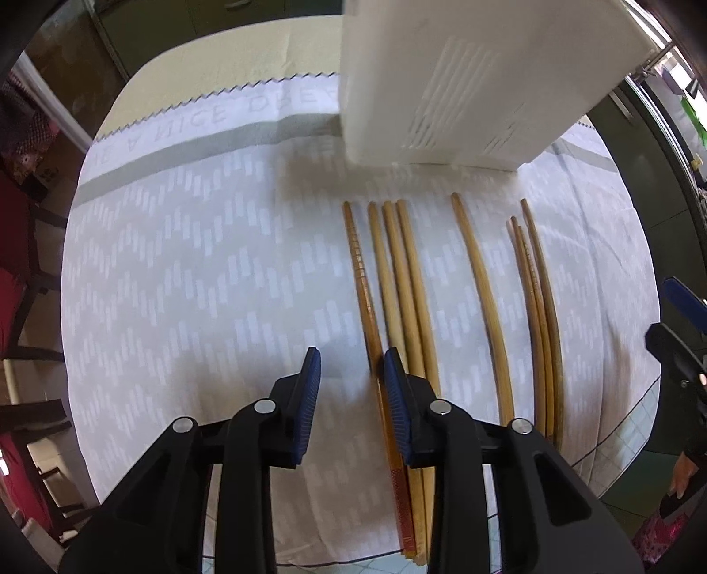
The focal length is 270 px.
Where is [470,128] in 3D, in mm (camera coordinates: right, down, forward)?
(63, -85, 115)

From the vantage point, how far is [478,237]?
0.150m

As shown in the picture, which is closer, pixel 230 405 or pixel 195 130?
pixel 230 405

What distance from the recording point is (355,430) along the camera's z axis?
0.410 feet

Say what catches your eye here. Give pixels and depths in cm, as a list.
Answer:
- darkest chopstick (365,292): 13.7 cm
- white slotted utensil holder (464,80): 8.1 cm

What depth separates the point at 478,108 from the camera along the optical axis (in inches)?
3.88

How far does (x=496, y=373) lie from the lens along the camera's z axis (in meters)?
0.137

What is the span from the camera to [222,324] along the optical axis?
128 millimetres

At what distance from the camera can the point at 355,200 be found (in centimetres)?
14.6

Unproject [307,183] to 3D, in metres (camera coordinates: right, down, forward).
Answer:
(-0.025, -0.060, 0.145)

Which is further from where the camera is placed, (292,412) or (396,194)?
(396,194)

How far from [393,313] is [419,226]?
0.170 feet

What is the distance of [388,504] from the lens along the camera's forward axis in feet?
0.387

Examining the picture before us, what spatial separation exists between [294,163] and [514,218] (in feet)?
0.479

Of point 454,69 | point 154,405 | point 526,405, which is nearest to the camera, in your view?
point 454,69

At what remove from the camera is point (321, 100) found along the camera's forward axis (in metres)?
0.158

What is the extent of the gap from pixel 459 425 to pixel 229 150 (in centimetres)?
18.6

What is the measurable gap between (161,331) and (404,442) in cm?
13.4
